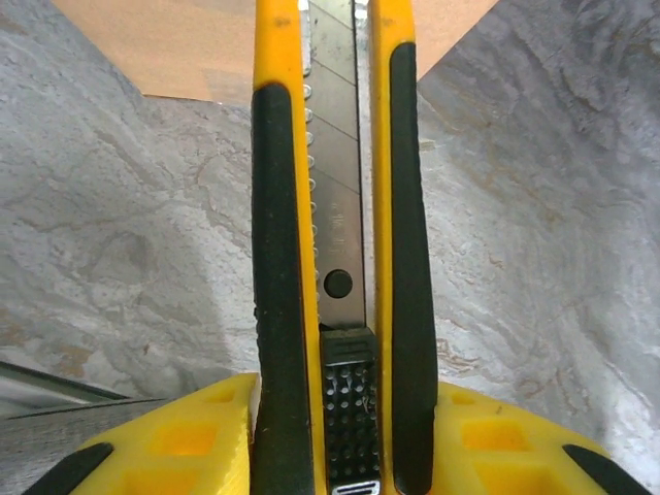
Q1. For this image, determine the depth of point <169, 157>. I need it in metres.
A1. 0.223 m

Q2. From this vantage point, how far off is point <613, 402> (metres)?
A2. 0.280 m

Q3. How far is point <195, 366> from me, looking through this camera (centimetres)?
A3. 23.0 cm

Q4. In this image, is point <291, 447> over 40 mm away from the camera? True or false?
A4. true

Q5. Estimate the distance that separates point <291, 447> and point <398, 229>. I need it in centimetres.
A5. 4.4 cm

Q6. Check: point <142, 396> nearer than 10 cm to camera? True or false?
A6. false

